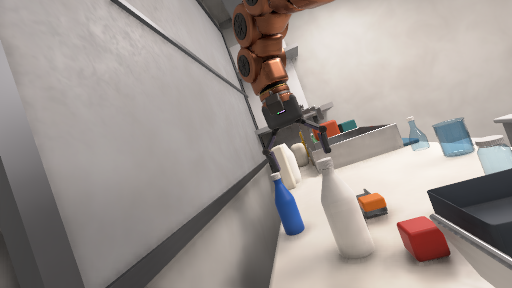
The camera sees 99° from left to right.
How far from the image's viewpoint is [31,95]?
1.351ft

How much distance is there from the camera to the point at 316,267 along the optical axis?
0.451m

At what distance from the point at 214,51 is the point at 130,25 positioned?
4.002 feet

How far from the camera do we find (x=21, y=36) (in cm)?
43.2

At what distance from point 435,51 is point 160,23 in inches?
118.65

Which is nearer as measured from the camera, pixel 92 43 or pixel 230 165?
pixel 92 43

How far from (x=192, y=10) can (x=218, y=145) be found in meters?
1.201

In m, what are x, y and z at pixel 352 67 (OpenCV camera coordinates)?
(1.203, -0.953, 2.757)

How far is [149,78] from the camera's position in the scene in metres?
0.813

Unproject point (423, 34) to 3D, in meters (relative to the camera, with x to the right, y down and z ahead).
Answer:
(1.968, -1.286, 2.599)

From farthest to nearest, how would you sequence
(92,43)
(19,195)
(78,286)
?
(92,43) > (78,286) > (19,195)

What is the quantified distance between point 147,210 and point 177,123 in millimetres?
405

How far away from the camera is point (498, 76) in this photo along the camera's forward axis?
2.483 metres

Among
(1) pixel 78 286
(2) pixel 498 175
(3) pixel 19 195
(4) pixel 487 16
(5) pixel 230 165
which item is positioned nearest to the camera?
(3) pixel 19 195

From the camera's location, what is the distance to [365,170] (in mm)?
1029

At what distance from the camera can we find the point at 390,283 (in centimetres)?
34.6

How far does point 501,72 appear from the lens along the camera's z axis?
247.6cm

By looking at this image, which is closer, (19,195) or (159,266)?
(19,195)

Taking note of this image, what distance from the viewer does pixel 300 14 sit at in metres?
2.841

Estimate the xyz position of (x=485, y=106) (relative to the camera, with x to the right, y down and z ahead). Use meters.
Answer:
(2.613, -0.427, 2.519)

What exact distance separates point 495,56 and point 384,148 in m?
2.545

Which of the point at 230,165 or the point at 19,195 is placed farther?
the point at 230,165

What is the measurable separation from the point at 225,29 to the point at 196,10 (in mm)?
1251
